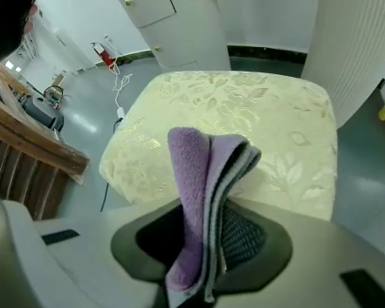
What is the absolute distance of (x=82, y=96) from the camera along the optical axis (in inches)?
64.88

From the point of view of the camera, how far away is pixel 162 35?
1.252ft

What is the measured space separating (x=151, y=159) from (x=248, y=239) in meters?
0.136

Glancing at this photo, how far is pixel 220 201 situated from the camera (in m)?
0.093

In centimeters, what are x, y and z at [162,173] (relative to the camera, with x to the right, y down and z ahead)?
(-3.4, 2.4, 15.4)

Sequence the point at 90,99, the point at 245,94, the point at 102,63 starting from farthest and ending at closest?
the point at 102,63 > the point at 90,99 > the point at 245,94

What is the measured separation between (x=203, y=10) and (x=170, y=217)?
60.7 centimetres

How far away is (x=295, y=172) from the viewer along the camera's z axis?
10.6cm

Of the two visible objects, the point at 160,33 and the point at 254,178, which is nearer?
the point at 254,178

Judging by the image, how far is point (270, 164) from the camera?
0.116 m

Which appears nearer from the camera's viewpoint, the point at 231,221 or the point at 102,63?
the point at 231,221

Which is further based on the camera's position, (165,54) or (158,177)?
(165,54)

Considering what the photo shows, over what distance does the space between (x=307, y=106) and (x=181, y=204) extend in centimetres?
16.9

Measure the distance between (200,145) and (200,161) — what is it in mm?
12

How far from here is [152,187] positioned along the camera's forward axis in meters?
0.155

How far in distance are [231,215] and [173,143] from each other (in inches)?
2.53

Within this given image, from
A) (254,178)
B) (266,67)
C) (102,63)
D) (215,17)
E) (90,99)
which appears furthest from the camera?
(102,63)

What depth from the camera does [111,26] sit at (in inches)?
36.37

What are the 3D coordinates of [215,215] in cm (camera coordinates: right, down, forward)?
(1.6, 4.3, 9.1)

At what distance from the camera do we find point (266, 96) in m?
0.139

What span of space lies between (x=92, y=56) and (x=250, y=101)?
10.080 feet

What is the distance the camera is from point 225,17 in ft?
1.732

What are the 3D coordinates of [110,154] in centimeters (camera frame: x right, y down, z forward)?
(-13.6, 0.5, 20.4)
